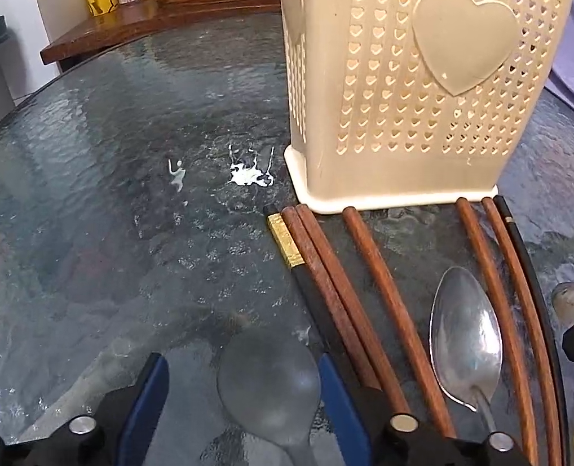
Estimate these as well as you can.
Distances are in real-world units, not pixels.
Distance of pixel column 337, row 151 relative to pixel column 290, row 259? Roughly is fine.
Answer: About 2 inches apart.
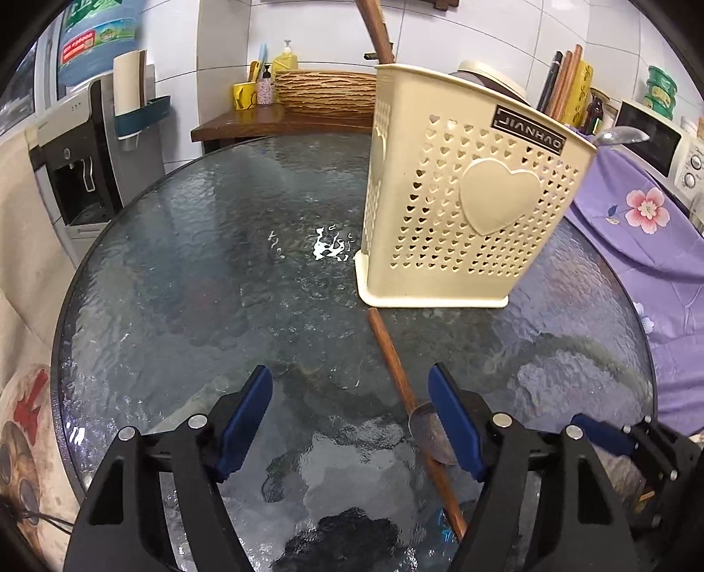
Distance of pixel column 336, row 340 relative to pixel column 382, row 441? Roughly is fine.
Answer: About 3 inches apart.
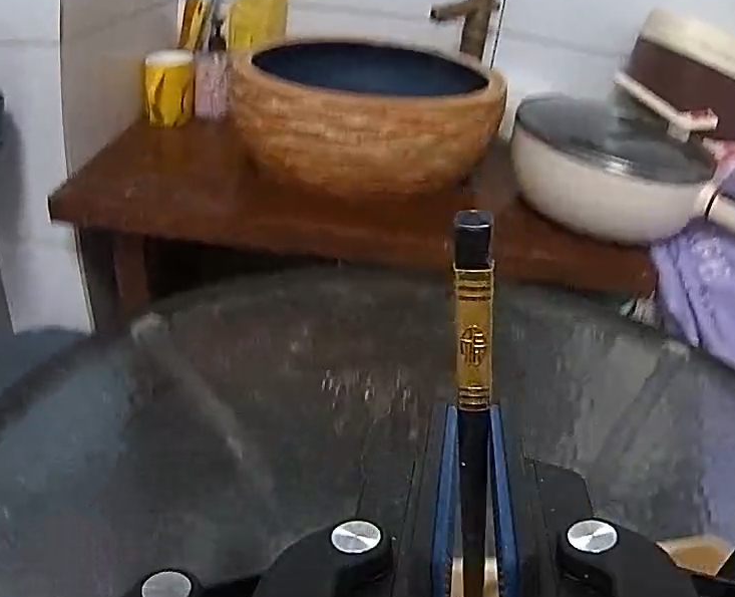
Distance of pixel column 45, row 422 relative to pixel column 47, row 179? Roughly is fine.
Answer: About 19 inches apart.
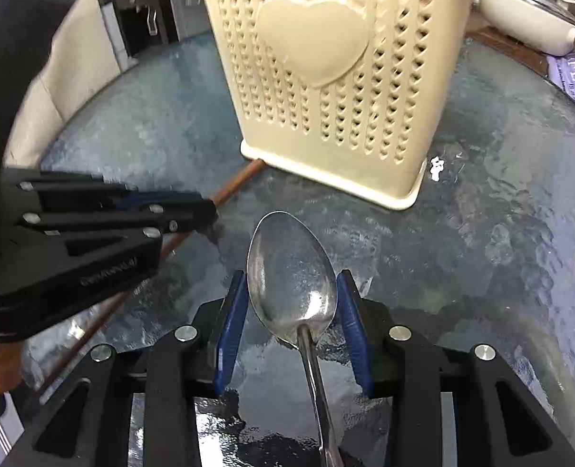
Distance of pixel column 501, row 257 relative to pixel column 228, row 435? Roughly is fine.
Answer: About 7 inches apart.
